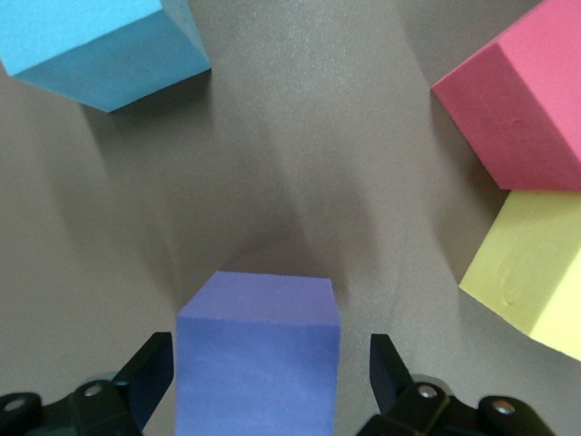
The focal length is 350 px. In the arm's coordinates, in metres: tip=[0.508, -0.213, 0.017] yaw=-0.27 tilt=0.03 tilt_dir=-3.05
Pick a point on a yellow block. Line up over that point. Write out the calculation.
Yellow block: at (530, 272)
Where the gripper would land: (271, 354)
Gap right in the image ~ 0.106 m
Gap up in the image ~ 0.042 m
Image right, in the arm's axes = (cos(yaw), sin(yaw)) = (cos(-0.27), sin(-0.27)) = (0.964, -0.267)
Image up, in the arm's axes = (-sin(yaw), cos(yaw)) = (0.267, 0.964)
Move = gap right * image right + gap up * image up = 0.106 * (0.964, -0.267) + 0.042 * (0.267, 0.964) = (0.113, 0.012) m
Goal = tip + move = (0.508, -0.213) + (0.113, 0.012) = (0.621, -0.201) m
Length of the move = sqrt(0.113**2 + 0.012**2) = 0.114 m
Lined up before the move (within 0.02 m)? 0.114 >= 0.02, so no
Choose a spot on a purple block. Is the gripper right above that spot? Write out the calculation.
Purple block: at (258, 359)
Where the gripper would land: (271, 354)
Gap right in the image ~ 0.000 m
Gap up in the image ~ 0.016 m
Image right, in the arm's axes = (cos(yaw), sin(yaw)) = (cos(-0.27), sin(-0.27)) = (0.964, -0.267)
Image up, in the arm's axes = (-sin(yaw), cos(yaw)) = (0.267, 0.964)
Move = gap right * image right + gap up * image up = 0.000 * (0.964, -0.267) + 0.016 * (0.267, 0.964) = (0.004, 0.015) m
Goal = tip + move = (0.508, -0.213) + (0.004, 0.015) = (0.512, -0.198) m
Length of the move = sqrt(0.004**2 + 0.015**2) = 0.016 m
Lined up (within 0.02 m)? 0.016 < 0.02, so yes
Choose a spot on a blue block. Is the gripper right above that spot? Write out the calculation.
Blue block: at (101, 46)
Where the gripper would land: (271, 354)
Gap right in the image ~ -0.052 m
Gap up in the image ~ 0.128 m
Image right, in the arm's axes = (cos(yaw), sin(yaw)) = (cos(-0.27), sin(-0.27)) = (0.964, -0.267)
Image up, in the arm's axes = (-sin(yaw), cos(yaw)) = (0.267, 0.964)
Move = gap right * image right + gap up * image up = -0.052 * (0.964, -0.267) + 0.128 * (0.267, 0.964) = (-0.016, 0.137) m
Goal = tip + move = (0.508, -0.213) + (-0.016, 0.137) = (0.492, -0.076) m
Length of the move = sqrt((-0.016)**2 + 0.137**2) = 0.138 m
Lined up (within 0.02 m)? 0.138 >= 0.02, so no
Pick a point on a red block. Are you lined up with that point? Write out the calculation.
Red block: at (523, 104)
Where the gripper would land: (271, 354)
Gap right in the image ~ 0.094 m
Gap up in the image ~ 0.104 m
Image right, in the arm's axes = (cos(yaw), sin(yaw)) = (cos(-0.27), sin(-0.27)) = (0.964, -0.267)
Image up, in the arm's axes = (-sin(yaw), cos(yaw)) = (0.267, 0.964)
Move = gap right * image right + gap up * image up = 0.094 * (0.964, -0.267) + 0.104 * (0.267, 0.964) = (0.118, 0.075) m
Goal = tip + move = (0.508, -0.213) + (0.118, 0.075) = (0.626, -0.138) m
Length of the move = sqrt(0.118**2 + 0.075**2) = 0.140 m
Lined up (within 0.02 m)? 0.140 >= 0.02, so no
